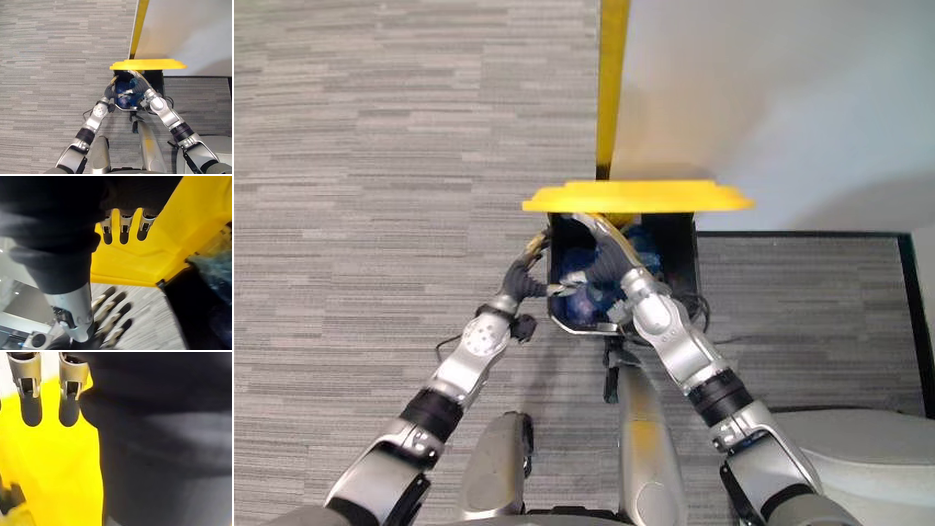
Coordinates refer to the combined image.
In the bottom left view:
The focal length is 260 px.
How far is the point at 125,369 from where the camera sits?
0.069 m

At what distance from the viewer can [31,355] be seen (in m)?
0.146

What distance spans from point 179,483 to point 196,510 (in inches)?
0.52

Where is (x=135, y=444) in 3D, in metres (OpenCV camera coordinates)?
(0.005, 0.002, 0.069)

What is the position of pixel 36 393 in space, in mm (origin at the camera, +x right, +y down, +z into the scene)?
(-55, -31, 175)

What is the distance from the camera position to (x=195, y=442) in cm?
6.6

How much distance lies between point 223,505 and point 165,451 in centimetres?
3.0

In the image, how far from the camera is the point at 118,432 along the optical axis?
70mm

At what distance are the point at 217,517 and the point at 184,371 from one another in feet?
0.154

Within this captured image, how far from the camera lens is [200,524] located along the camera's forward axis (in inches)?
3.23

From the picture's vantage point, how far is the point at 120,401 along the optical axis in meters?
0.069

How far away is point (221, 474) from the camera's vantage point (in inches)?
2.77

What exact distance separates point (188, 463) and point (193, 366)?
0.91 inches

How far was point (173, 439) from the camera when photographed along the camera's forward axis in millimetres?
67
